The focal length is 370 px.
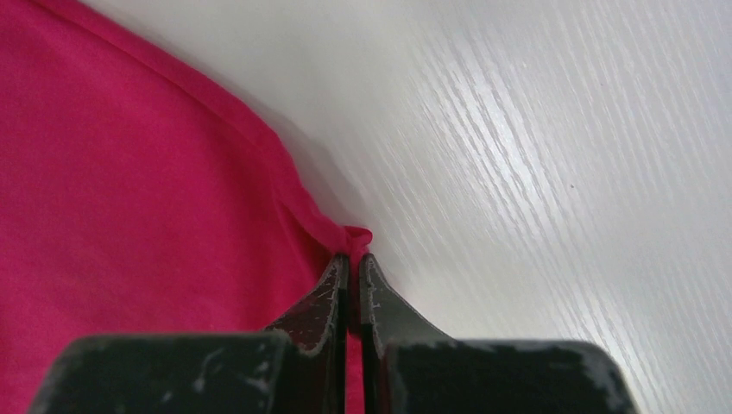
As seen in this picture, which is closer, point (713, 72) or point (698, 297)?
point (713, 72)

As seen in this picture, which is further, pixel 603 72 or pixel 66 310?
pixel 66 310

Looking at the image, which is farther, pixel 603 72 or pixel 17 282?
pixel 17 282

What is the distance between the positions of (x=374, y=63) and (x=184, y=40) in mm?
68

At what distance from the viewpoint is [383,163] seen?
14.1 centimetres

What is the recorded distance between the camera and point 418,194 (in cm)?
14.4

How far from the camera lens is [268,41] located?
0.131 meters

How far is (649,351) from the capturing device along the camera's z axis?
0.522 ft

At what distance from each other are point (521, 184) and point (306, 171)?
82 mm

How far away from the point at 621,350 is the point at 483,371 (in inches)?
6.63

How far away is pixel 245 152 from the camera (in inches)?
5.41

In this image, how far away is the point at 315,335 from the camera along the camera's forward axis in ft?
0.237

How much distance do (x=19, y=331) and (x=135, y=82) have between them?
0.121m

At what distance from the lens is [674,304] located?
0.152 metres

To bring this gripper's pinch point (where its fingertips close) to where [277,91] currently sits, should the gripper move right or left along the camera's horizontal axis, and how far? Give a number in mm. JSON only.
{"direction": "left", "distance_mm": 28}

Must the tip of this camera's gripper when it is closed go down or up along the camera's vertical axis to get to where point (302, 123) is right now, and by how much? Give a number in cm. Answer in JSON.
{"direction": "up", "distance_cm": 5.2}

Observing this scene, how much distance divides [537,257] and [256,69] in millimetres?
129

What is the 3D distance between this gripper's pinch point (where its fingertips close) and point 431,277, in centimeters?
3.2

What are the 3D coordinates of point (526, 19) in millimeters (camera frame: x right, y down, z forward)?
(54, -64, 125)

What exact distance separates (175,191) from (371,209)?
0.245 feet

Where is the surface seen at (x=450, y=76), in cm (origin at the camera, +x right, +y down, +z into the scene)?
(2.9, -4.7, 13.1)

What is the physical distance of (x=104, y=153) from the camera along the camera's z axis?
0.450ft

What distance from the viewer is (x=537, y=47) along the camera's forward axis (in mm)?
127

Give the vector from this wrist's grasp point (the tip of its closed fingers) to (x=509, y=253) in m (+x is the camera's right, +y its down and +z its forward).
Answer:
(0.061, -0.003, 0.000)

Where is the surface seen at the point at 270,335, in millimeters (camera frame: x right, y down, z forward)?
(-9, 12, 35)
